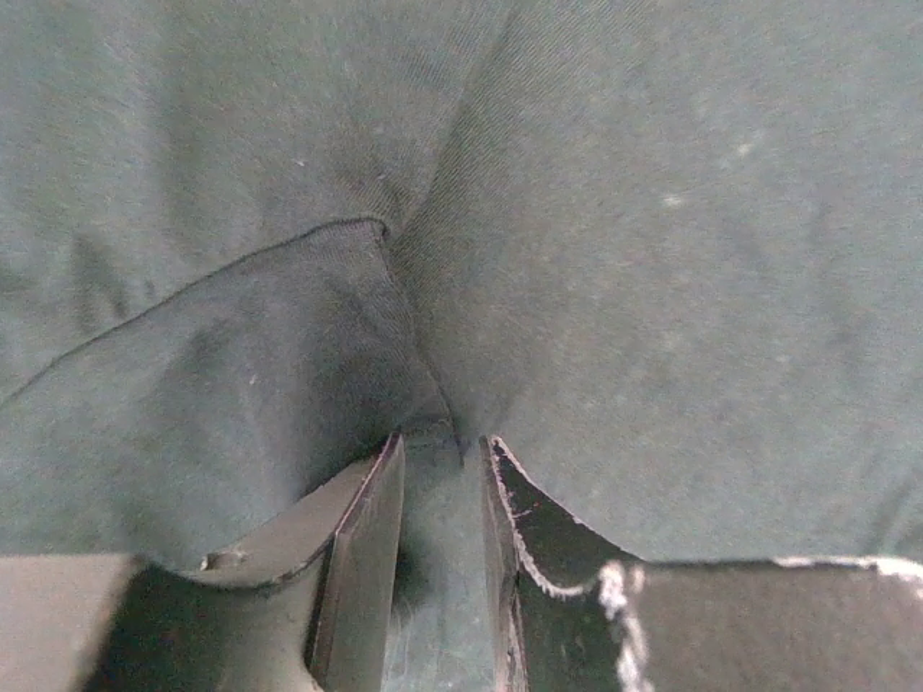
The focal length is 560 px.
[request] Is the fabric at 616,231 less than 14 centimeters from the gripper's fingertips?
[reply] Yes.
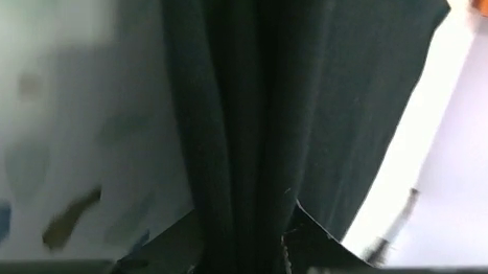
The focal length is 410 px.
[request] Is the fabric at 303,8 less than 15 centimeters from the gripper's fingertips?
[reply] Yes.
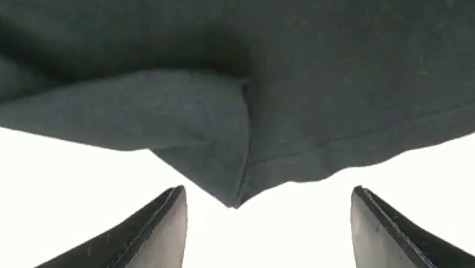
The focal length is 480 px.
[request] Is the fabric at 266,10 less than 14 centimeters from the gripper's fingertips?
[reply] Yes.
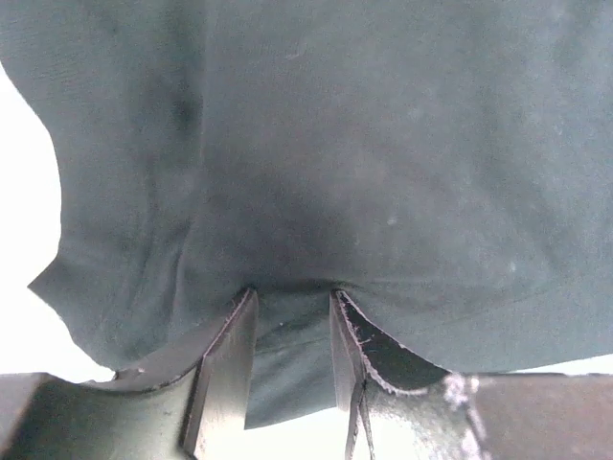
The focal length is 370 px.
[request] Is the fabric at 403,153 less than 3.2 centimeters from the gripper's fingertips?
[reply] No.
